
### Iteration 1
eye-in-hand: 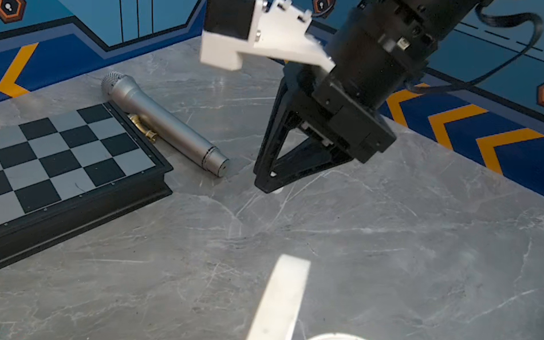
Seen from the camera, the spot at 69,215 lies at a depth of 369 mm.

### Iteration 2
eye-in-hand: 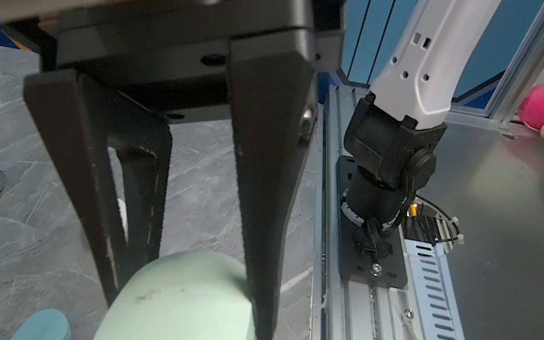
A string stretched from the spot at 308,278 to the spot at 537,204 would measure 362 mm.
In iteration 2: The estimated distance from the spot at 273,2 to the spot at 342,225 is 404 mm.
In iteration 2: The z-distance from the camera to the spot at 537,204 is 575 mm.
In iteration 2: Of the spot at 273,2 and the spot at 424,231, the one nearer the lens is the spot at 273,2.
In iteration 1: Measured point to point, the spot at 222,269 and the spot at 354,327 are 139 mm apart.
